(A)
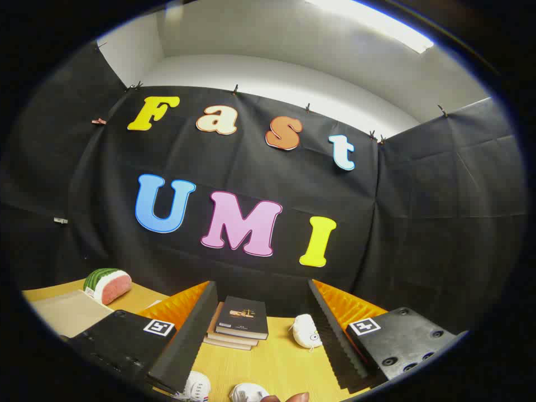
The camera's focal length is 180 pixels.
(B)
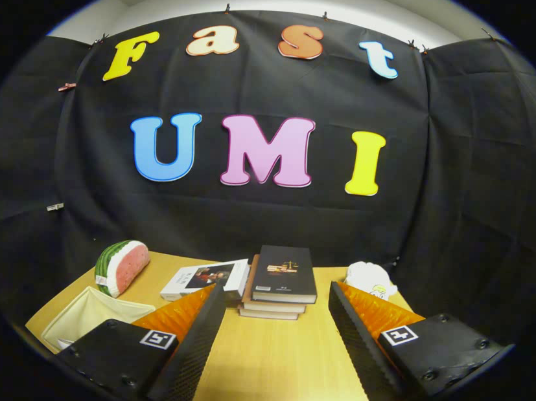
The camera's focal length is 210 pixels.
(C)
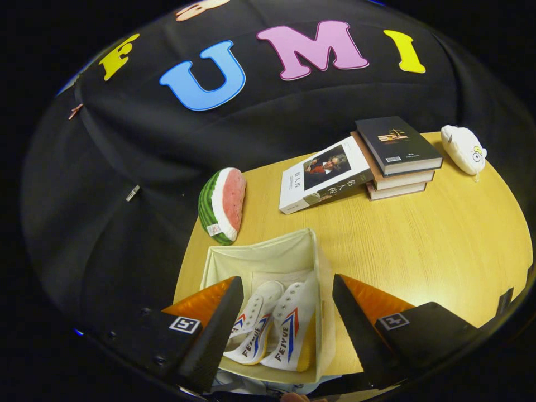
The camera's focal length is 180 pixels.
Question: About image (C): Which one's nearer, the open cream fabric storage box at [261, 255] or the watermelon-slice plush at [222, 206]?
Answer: open cream fabric storage box

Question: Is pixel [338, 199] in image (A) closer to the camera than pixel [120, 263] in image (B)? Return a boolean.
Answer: False

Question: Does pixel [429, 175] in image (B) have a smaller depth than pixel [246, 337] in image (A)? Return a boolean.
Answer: False

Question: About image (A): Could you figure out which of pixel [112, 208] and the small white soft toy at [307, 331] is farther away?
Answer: pixel [112, 208]

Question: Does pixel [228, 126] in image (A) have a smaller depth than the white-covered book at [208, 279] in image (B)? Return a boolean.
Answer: False

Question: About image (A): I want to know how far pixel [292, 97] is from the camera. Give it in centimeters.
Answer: 120.1

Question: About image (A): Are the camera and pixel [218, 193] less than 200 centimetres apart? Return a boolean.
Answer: True

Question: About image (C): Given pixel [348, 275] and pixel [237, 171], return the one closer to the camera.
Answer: pixel [348, 275]

